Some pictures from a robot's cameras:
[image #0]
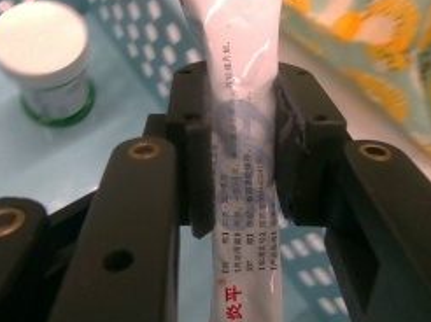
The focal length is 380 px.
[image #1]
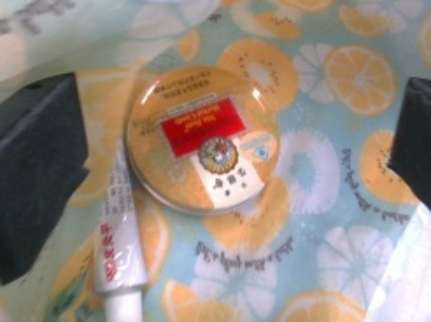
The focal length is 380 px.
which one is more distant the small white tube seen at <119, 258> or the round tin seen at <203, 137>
the round tin

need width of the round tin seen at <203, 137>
6.7 centimetres

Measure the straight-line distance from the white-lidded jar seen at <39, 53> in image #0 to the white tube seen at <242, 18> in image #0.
10.8 centimetres

